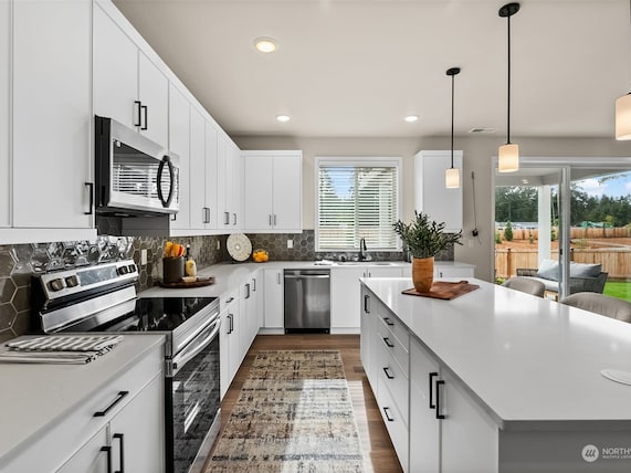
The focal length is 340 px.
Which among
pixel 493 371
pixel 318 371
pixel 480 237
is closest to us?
pixel 493 371

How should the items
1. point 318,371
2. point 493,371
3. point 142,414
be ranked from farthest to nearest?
point 318,371
point 142,414
point 493,371

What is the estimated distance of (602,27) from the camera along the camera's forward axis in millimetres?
2253

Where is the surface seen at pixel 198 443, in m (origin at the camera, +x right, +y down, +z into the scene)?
(-0.62, 1.10, 1.80)

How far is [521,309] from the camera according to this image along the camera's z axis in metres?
1.87

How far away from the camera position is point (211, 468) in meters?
1.90

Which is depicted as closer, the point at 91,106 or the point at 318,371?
the point at 91,106

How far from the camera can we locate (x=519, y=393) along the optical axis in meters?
0.92

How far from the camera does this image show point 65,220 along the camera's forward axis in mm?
1260

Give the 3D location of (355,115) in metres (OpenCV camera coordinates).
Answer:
(0.45, -1.37, 3.90)

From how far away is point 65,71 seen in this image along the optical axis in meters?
1.26

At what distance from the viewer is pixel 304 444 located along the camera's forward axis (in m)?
2.11

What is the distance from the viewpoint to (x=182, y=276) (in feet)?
8.95

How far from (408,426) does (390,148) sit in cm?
396

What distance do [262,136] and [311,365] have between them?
3106 mm

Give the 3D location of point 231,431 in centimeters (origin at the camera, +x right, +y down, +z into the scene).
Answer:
(-55, 128, 225)

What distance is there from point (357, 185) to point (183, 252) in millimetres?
2848

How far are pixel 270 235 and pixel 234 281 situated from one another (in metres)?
1.87

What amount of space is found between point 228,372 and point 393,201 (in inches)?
131

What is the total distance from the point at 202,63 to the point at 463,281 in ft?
8.91

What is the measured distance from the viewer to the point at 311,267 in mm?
4246

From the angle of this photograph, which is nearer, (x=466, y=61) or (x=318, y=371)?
(x=466, y=61)

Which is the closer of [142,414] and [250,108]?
[142,414]
